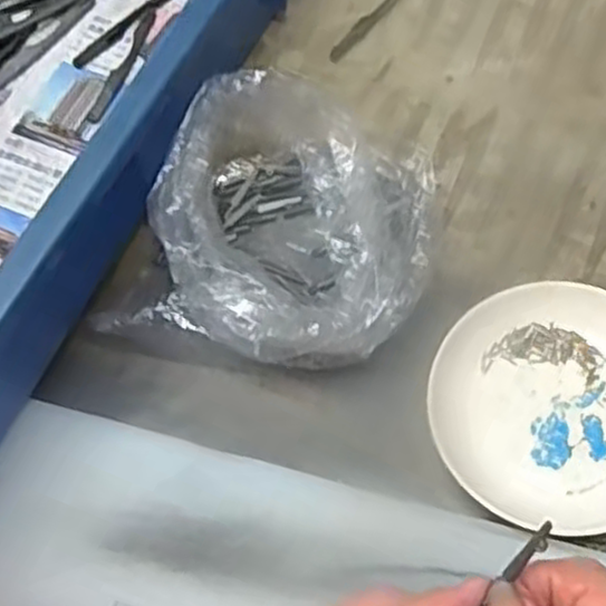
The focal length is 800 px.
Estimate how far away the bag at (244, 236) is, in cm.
38.2
